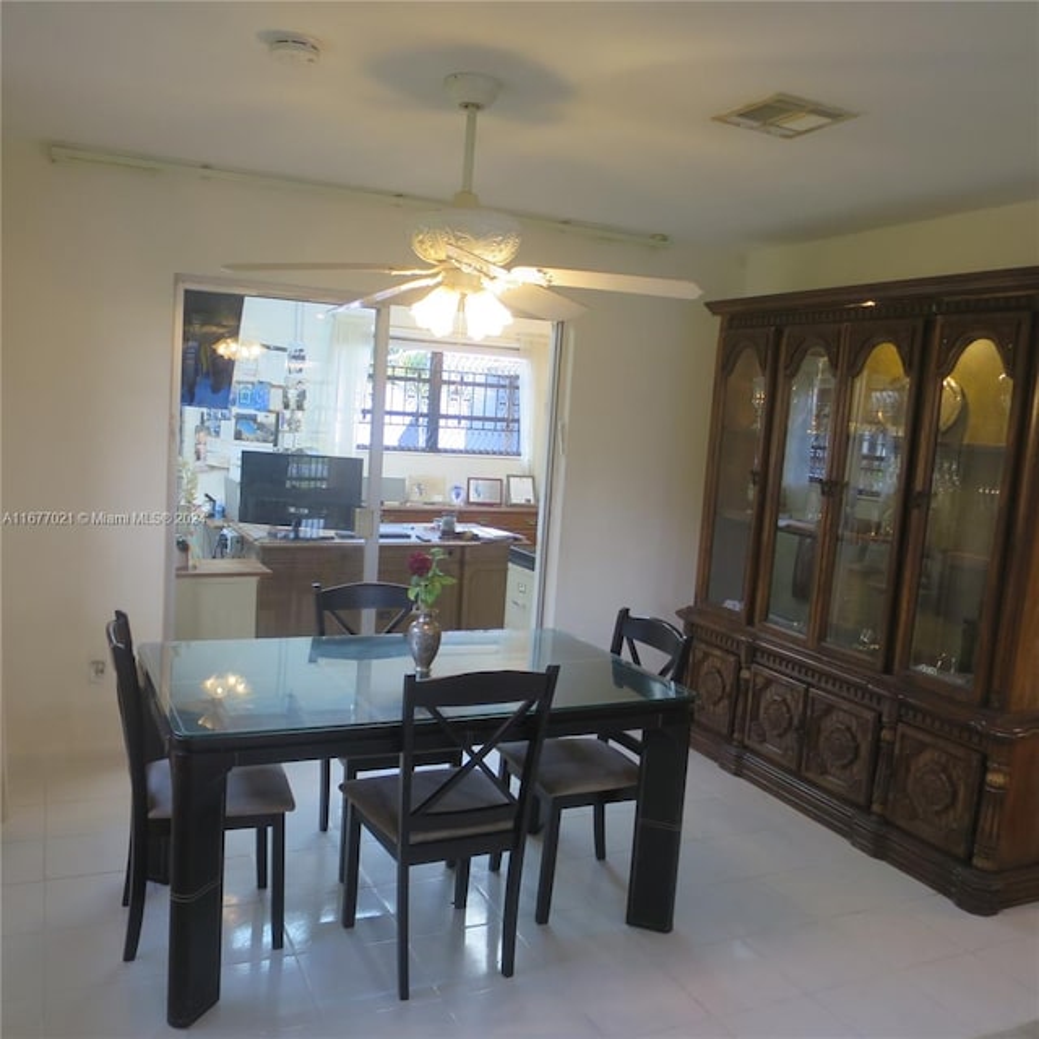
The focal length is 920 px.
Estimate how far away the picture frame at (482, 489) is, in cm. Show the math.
Endpoints: (466, 491), (503, 491)
Actual size ≈ 34.9 cm
Size in pixels = 503 − 466 = 37 px
Depth = focal length × actual size / size in pixels = 920 × 34.9 / 37 = 867.8 cm
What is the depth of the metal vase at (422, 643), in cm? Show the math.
Endpoints: (424, 609), (424, 677)
Actual size ≈ 22.2 cm
Size in pixels = 677 − 609 = 68 px
Depth = focal length × actual size / size in pixels = 920 × 22.2 / 68 = 300.4 cm
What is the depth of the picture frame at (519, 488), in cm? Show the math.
Endpoints: (520, 474), (520, 505)
Actual size ≈ 29.9 cm
Size in pixels = 505 − 474 = 31 px
Depth = focal length × actual size / size in pixels = 920 × 29.9 / 31 = 887.4 cm
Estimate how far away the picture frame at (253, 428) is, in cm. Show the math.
Endpoints: (233, 428), (278, 428)
Actual size ≈ 21.1 cm
Size in pixels = 278 − 233 = 45 px
Depth = focal length × actual size / size in pixels = 920 × 21.1 / 45 = 431.4 cm
